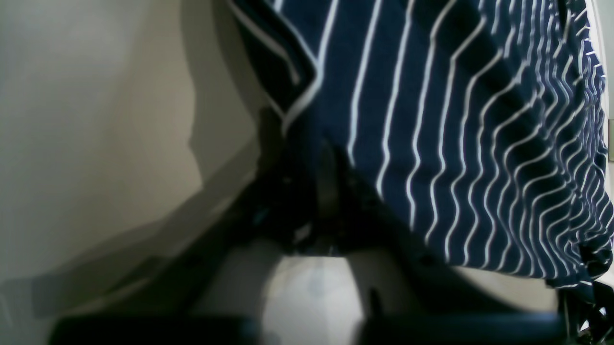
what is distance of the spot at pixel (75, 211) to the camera 7 cm
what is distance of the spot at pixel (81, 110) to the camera 7 cm
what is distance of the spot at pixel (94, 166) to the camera 7 cm
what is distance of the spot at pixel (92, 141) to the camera 7 cm
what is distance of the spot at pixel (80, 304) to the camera 8 cm
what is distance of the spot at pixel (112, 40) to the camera 7 cm
